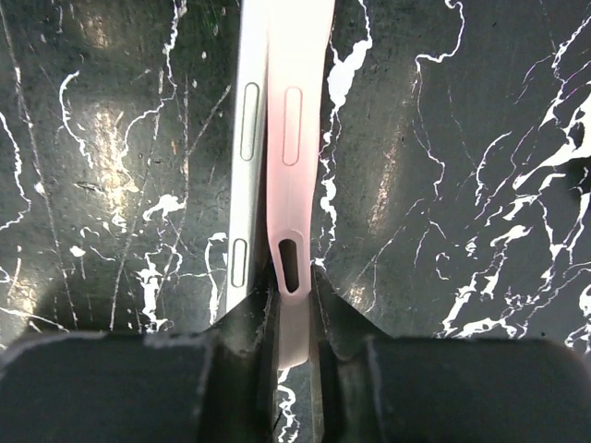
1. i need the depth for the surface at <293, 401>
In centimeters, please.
Approximately 27.3 centimeters
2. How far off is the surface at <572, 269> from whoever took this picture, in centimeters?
Approximately 22.7 centimeters
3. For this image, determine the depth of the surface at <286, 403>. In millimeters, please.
Approximately 275 millimeters
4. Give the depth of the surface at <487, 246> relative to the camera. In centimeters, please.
Approximately 20.9 centimeters
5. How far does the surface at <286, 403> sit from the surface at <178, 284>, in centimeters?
Approximately 14.0 centimeters
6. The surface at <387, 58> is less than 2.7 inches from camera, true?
No
